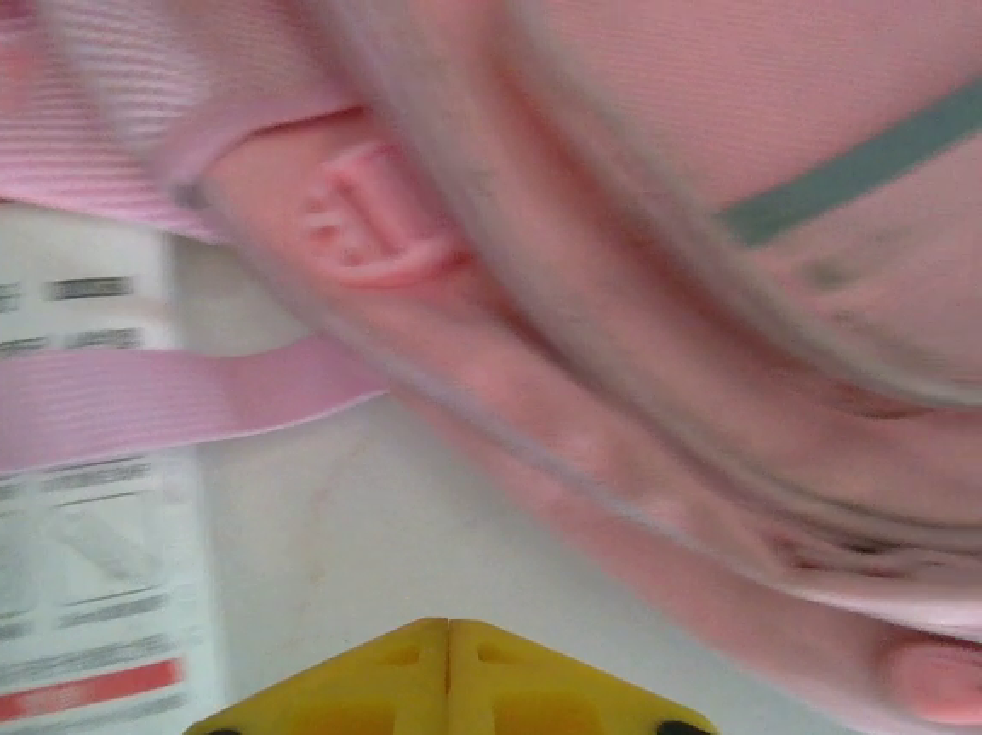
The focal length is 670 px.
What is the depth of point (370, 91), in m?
0.14
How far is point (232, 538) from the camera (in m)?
0.17
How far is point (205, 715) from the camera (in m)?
0.16
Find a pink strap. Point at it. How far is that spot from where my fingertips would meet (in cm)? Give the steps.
Where the fingertips would meet: pixel (450, 652), depth ≈ 9.3 cm
Pink strap: pixel (46, 409), depth ≈ 16.4 cm
Ahead = object depth - fingertip depth = 16.4 - 9.3 = 7.1 cm
Right of the fingertips ≈ -9.8 cm
Down from the fingertips ≈ -3.4 cm
Straight-line distance = sqrt(ahead^2 + right^2 + down^2) = sqrt(7.1^2 + (-9.8)^2 + (-3.4)^2) = 12.6 cm
